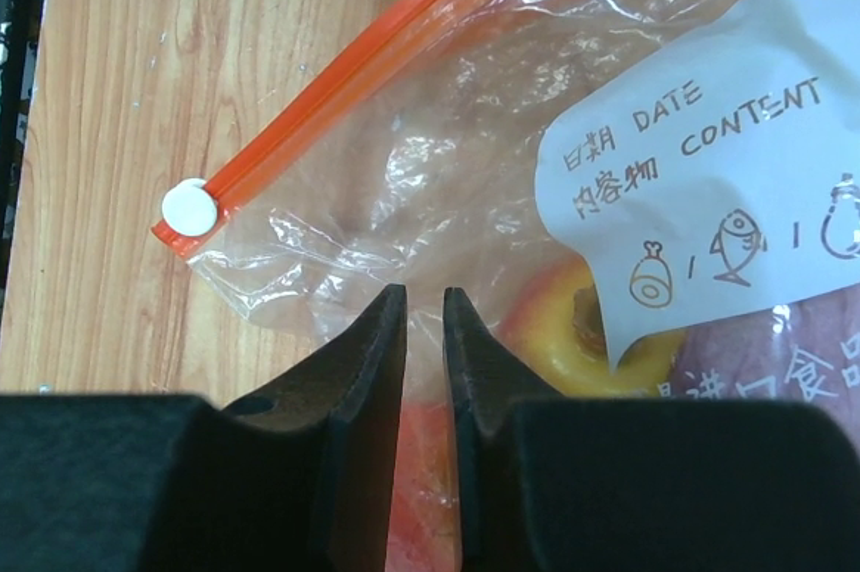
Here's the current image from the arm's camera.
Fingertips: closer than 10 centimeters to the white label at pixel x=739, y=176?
Yes.
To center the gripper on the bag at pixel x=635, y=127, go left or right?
It's right for the bag at pixel x=635, y=127.
